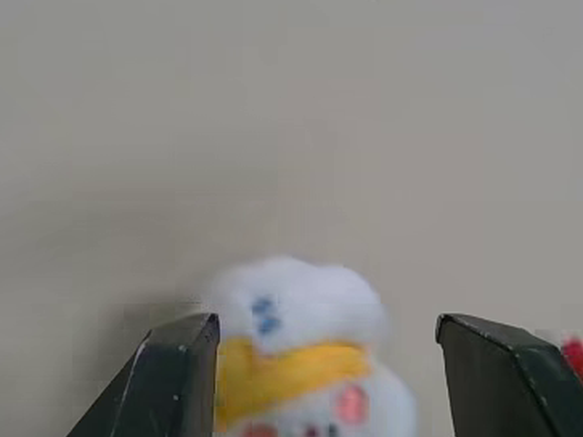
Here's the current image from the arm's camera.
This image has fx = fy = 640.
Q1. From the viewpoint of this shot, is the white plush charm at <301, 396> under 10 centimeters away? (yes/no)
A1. no

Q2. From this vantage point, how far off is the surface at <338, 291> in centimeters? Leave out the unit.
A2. 15.5

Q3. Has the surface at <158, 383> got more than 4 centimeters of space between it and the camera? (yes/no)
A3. yes

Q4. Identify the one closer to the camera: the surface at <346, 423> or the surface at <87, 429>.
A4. surface at <87, 429>

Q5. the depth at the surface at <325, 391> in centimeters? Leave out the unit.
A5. 14.3

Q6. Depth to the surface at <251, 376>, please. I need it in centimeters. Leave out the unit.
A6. 14.1

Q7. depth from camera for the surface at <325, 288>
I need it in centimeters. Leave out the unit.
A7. 15.4

